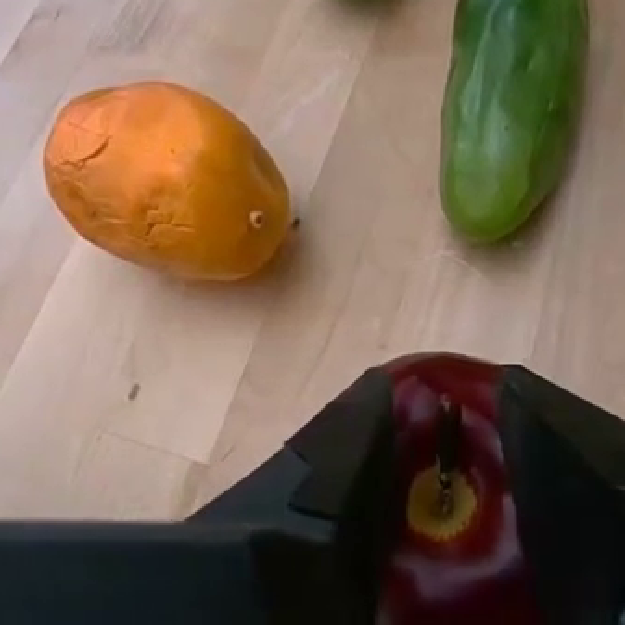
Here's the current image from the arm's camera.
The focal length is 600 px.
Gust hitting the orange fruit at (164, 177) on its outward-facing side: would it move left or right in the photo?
right
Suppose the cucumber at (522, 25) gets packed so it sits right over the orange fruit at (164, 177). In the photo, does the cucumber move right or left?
left
